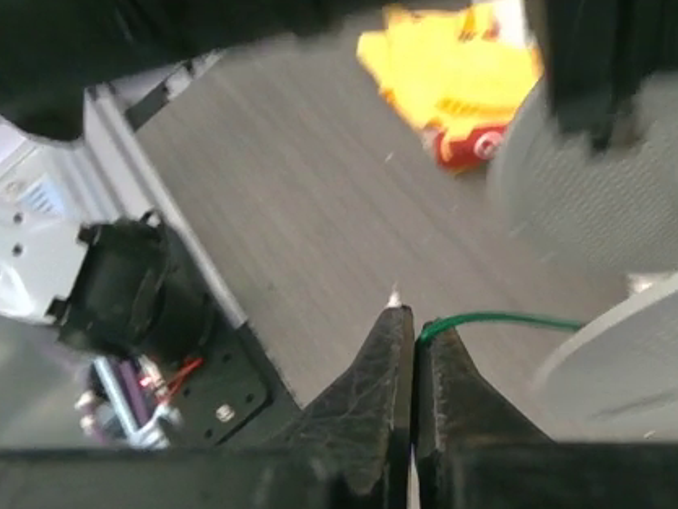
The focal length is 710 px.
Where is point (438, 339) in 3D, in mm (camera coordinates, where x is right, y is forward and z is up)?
(18, 124, -15)

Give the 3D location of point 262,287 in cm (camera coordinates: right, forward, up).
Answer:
(-5.8, 57.5, -2.6)

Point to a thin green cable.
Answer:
[498,316]

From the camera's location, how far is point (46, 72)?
0.115 metres

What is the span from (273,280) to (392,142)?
14.6cm

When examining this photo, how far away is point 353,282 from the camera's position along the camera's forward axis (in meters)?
0.540

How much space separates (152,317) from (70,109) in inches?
14.57

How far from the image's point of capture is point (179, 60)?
0.118 m

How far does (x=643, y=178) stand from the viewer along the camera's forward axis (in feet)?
0.590

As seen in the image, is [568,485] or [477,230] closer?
[568,485]

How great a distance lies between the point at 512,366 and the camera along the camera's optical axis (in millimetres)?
462

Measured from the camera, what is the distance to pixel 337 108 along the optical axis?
23.94 inches

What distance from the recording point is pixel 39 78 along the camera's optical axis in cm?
11.6

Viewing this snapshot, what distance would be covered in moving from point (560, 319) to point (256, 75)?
36.9 centimetres

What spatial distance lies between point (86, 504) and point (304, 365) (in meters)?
0.502

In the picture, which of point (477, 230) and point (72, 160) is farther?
point (72, 160)

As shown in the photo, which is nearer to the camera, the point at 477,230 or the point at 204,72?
the point at 477,230

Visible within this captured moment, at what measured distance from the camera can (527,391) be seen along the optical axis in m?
0.452
